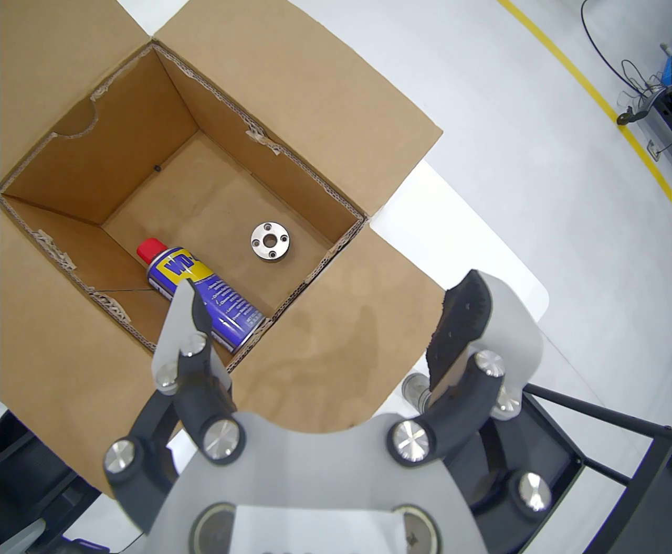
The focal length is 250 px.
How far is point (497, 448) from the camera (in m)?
0.07
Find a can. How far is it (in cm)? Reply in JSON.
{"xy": [234, 316], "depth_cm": 32.4}
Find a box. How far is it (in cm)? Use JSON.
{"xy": [234, 120], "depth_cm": 27.5}
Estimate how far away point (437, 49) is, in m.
1.28
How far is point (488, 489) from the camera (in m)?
0.06
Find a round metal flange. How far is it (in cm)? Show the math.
Location: (269, 239)
Endpoints: (270, 222), (270, 261)
Apparent span = 261 - 222 = 39 px
Actual span ≈ 6.2 cm
Distance from the camera = focal length · actual span / apparent span = 250 · 6.2 / 39 = 39.7 cm
